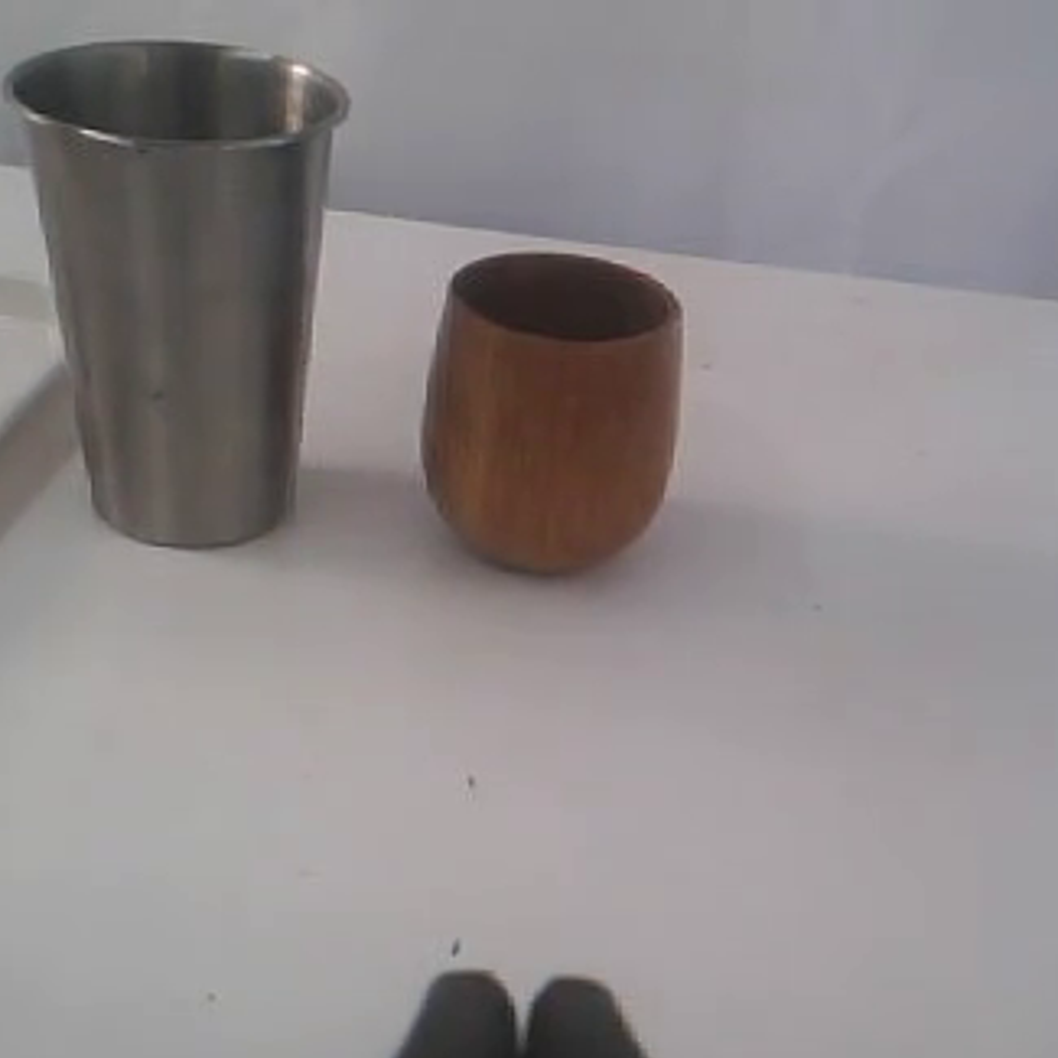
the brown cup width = 2.9 inches
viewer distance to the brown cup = 17.4 inches
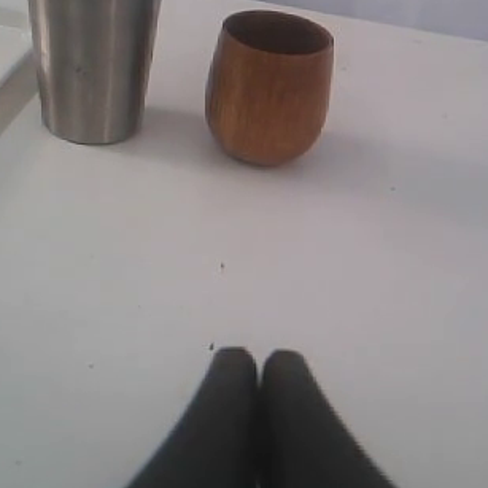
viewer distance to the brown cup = 17.7 inches
